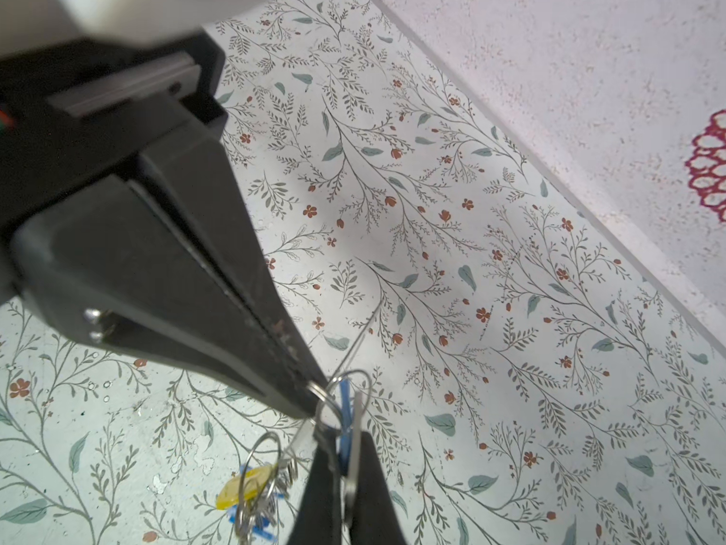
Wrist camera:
### What is the Euclidean distance between the yellow tag at <239, 490> and point <122, 254>? Answer in centimeters.
28.4

### Point <122, 254> vs the yellow tag at <239, 490>: is the first one nearer the camera?
yes

### Work out how far the silver key at <356, 435> is from the camera's viewpoint. Answer in centimeters.
8.8

### how far away is point <353, 7> from the camera in this shot
Answer in centimeters.
53.9

